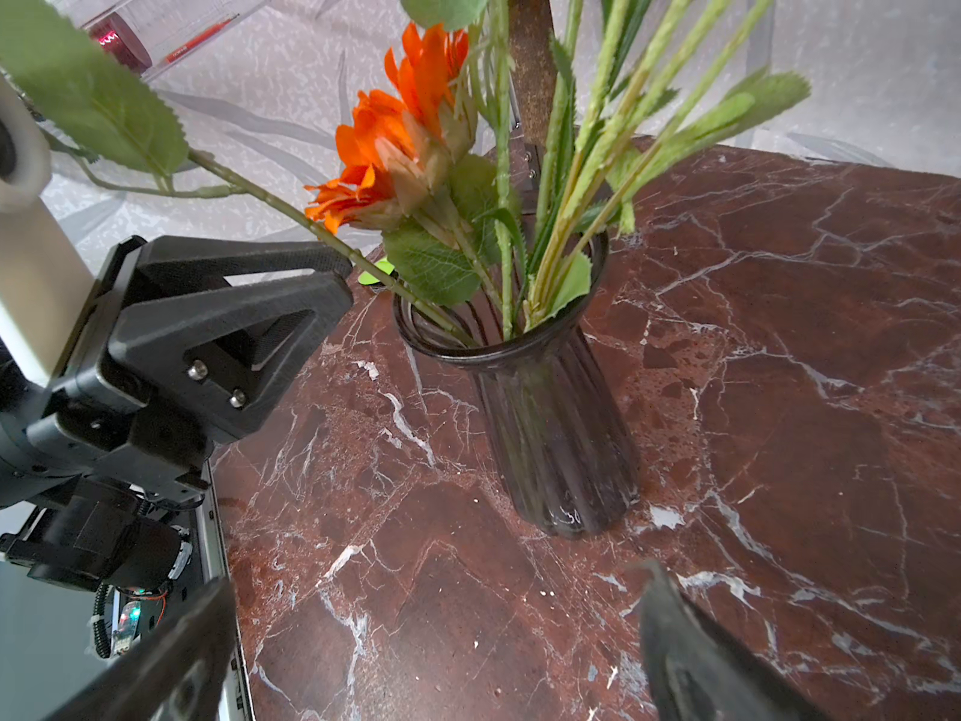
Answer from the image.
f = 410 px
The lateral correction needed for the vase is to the right.
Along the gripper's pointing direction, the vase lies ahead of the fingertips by 119 millimetres.
